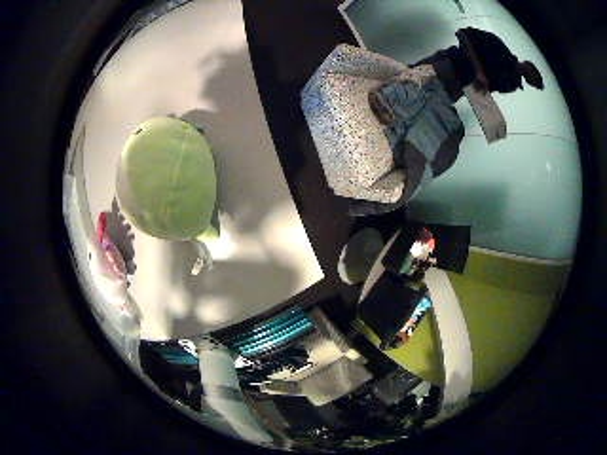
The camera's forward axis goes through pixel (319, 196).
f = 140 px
Could you work out the distance between the point at 203,160 and the point at 336,150?
1: 108.2 centimeters 2: 54.3 centimeters 3: 38.4 centimeters 4: 76.6 centimeters
4
Guess how far the point at 202,167 is from the lens.
1: 9.7 centimeters 2: 5.3 centimeters
1
Figure out whether the point at 378,200 or the point at 203,160 is nearer the camera.
1: the point at 378,200 2: the point at 203,160
2
What's the camera's distance to the point at 351,321?
1: 92.9 centimeters 2: 61.6 centimeters 3: 211.7 centimeters 4: 140.2 centimeters
4
Distance, the point at 395,118 to the point at 202,167?
1: 133.7 centimeters 2: 90.8 centimeters 3: 41.9 centimeters 4: 61.7 centimeters
2
Please tell me the depth of the point at 395,118 as seen from the camera.
1: 70.7 centimeters 2: 139.5 centimeters
1
How far from the camera would you say the point at 336,150 is?
1: 166.5 centimeters 2: 80.8 centimeters
2
